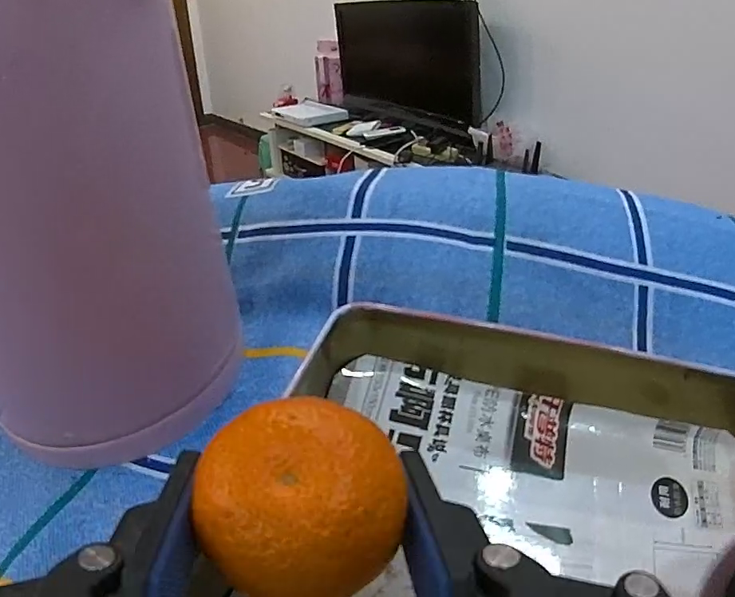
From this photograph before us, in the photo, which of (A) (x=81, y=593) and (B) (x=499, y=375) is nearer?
(A) (x=81, y=593)

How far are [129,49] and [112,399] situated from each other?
12.7cm

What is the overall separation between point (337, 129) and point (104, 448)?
6.113ft

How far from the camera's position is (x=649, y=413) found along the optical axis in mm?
178

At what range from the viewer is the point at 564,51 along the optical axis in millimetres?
1286

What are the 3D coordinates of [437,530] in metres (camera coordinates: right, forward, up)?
(0.014, 0.084, -0.043)

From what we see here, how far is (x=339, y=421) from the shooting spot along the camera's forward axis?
0.099 metres

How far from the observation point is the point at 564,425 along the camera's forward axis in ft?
0.606

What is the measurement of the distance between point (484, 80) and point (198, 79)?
307.5cm

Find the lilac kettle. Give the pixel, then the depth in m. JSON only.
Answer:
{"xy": [42, 170], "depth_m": 0.120}

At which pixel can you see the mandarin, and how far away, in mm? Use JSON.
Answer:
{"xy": [299, 513], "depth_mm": 81}

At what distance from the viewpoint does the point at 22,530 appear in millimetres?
139

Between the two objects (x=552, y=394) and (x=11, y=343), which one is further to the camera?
(x=552, y=394)

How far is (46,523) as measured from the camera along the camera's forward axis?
5.67 inches

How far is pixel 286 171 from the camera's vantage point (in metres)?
2.338

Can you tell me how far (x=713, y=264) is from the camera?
8.67 inches

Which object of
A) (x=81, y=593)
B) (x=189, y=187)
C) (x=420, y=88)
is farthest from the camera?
(x=420, y=88)

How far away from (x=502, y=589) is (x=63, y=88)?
0.535 feet

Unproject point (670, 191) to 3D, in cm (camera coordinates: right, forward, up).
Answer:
(86.8, 117.3, 31.6)
